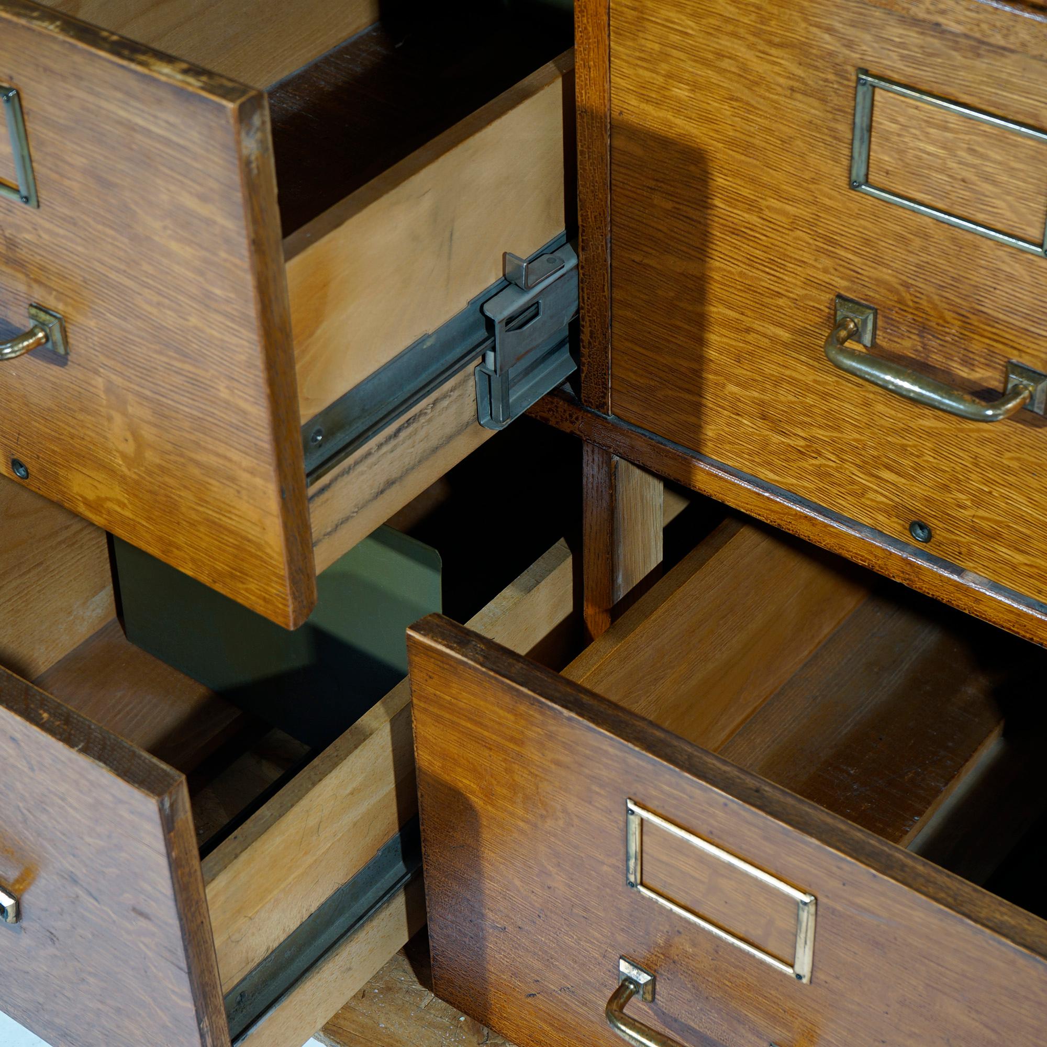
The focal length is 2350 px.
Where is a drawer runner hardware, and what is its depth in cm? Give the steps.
Position in the image: (458, 343)
Opposite edges: (305, 456), (576, 291)
Size in pixels = √((576 - 305)² + (456 - 291)²) = 317 px
Actual size ≈ 15.0 cm
Depth = focal length × actual size / size in pixels = 2350 × 15.0 / 317 = 111.2 cm
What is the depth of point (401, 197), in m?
1.017
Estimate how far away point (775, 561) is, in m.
1.335
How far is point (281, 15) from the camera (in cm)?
134.6
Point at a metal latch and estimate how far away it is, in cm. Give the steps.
Position in the image: (527, 336)
Opposite edges: (496, 428), (557, 248)
Size in pixels = √((557 - 496)² + (428 - 248)²) = 190 px
Actual size ≈ 9.3 cm
Depth = focal length × actual size / size in pixels = 2350 × 9.3 / 190 = 115.0 cm
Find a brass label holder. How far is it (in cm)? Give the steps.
Position in the image: (738, 865)
Opposite edges: (625, 829), (813, 953)
Size in pixels = √((813 - 625)² + (953 - 829)²) = 225 px
Actual size ≈ 9.7 cm
Depth = focal length × actual size / size in pixels = 2350 × 9.7 / 225 = 101.3 cm
